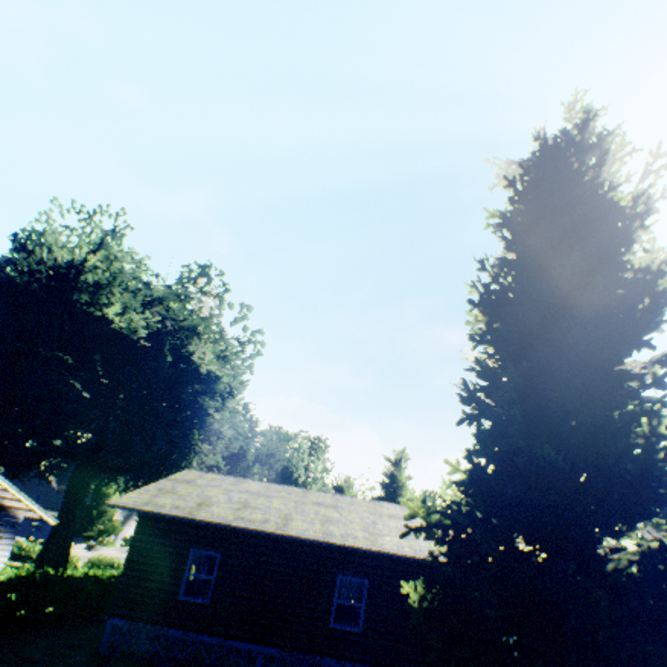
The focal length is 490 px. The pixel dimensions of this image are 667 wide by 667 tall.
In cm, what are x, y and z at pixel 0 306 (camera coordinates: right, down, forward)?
(-1744, -122, 2650)

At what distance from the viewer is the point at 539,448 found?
11.8 meters

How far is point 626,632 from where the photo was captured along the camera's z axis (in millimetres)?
10333

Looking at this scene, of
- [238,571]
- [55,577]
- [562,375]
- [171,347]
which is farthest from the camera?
[171,347]

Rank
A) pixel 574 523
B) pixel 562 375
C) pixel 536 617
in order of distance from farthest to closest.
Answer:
1. pixel 562 375
2. pixel 574 523
3. pixel 536 617

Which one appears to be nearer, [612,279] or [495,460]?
[495,460]

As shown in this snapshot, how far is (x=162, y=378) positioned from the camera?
31.9 m

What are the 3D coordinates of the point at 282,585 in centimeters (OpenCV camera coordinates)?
(-166, 832, 1525)

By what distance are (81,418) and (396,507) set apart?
21.0 meters

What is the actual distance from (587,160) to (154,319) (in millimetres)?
23044

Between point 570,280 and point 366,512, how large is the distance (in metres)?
11.4

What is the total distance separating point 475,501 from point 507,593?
3.89 m

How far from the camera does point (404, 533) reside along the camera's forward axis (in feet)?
42.1

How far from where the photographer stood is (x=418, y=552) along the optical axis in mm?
14766

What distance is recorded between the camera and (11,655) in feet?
43.3

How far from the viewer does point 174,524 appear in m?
16.3

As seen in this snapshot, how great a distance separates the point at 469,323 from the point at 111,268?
2239 cm

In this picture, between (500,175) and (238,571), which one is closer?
(238,571)

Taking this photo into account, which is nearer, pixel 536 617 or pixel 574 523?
pixel 536 617

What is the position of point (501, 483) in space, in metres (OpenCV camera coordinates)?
(4.61, 4.13, 12.78)

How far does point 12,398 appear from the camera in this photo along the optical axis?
3215cm

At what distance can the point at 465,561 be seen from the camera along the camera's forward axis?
12578mm

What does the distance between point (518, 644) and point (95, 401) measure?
2901 cm
